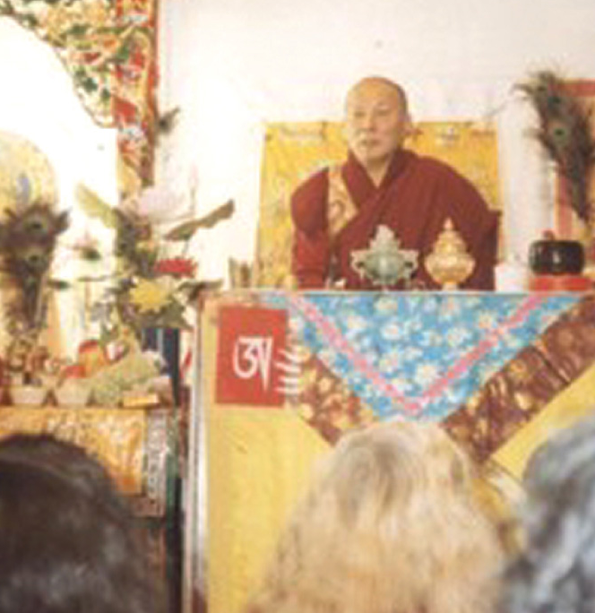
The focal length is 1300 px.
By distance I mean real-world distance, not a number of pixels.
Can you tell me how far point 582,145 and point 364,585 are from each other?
2147mm

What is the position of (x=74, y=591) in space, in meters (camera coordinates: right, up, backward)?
(-0.18, -0.24, -1.08)

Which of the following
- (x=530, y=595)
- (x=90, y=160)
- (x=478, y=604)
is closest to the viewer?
(x=530, y=595)

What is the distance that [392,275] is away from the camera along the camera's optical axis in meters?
4.02

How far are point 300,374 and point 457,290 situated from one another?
0.56 m

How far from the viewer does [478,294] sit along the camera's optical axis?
3.80m

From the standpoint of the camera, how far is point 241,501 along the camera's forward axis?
3.73 meters

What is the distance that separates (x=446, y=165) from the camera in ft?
16.5

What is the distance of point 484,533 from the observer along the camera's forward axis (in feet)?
11.6

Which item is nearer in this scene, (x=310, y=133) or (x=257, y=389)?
(x=257, y=389)

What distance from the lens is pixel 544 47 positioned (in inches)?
203

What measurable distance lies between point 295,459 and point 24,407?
908mm

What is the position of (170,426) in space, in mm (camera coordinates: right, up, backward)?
(-384, -362, -3934)

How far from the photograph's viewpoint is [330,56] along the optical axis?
5.14 metres

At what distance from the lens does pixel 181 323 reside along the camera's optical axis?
164 inches

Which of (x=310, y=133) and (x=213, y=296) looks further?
(x=310, y=133)

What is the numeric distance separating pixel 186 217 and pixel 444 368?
1.37m

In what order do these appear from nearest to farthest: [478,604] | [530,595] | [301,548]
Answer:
[530,595]
[478,604]
[301,548]

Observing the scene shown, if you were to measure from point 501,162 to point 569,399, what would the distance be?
1573 millimetres

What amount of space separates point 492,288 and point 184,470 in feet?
4.81

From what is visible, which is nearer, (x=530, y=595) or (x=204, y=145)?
(x=530, y=595)

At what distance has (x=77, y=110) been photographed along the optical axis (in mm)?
4958

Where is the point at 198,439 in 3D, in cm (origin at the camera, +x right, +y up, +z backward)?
(-29, -39, -378)
